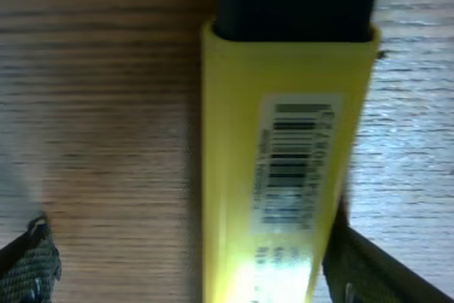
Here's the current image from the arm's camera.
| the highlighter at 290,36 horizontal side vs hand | Right. |
